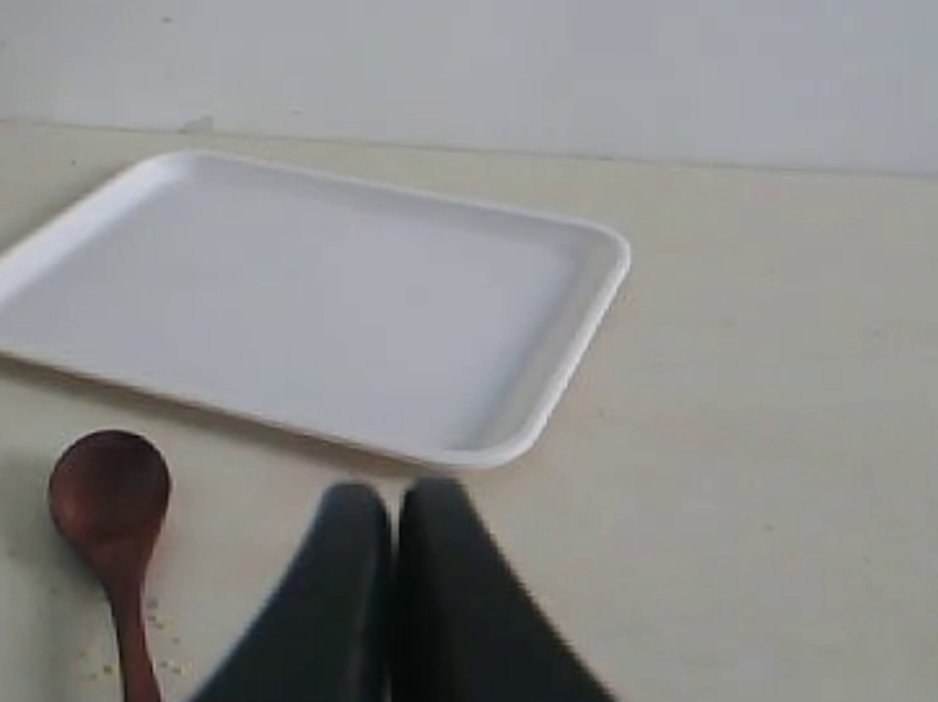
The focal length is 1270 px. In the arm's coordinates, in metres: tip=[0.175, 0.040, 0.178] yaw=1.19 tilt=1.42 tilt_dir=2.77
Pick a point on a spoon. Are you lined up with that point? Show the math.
Spoon: at (110, 480)
Spot straight below the gripper: below the image
Offset right in the image ≈ -0.100 m
Offset up in the image ≈ 0.245 m
Image right, in the arm's axes = (cos(yaw), sin(yaw)) = (cos(1.19), sin(1.19)) = (0.372, 0.928)
Image up, in the arm's axes = (-sin(yaw), cos(yaw)) = (-0.928, 0.372)
Move = offset right × image right + offset up × image up = -0.100 × (0.372, 0.928) + 0.245 × (-0.928, 0.372) = (-0.265, -0.002) m
New position = tip + move = (0.175, 0.040) + (-0.265, -0.002) = (-0.090, 0.038) m
Length of the move = √((-0.265)² + (-0.002)²) = 0.265 m
Lined up (within 0.02 m)? 0.265 ≥ 0.02, so no
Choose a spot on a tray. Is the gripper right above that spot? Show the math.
Tray: at (415, 325)
Spot straight below the gripper: below the image
Offset right in the image ≈ 0.004 m
Offset up in the image ≈ 0.356 m
Image right, in the arm's axes = (cos(yaw), sin(yaw)) = (cos(1.19), sin(1.19)) = (0.372, 0.928)
Image up, in the arm's axes = (-sin(yaw), cos(yaw)) = (-0.928, 0.372)
Move = offset right × image right + offset up × image up = 0.004 × (0.372, 0.928) + 0.356 × (-0.928, 0.372) = (-0.329, 0.136) m
New position = tip + move = (0.175, 0.040) + (-0.329, 0.136) = (-0.154, 0.176) m
Length of the move = √((-0.329)² + 0.136²) = 0.356 m
Lined up (within 0.02 m)? 0.356 ≥ 0.02, so no
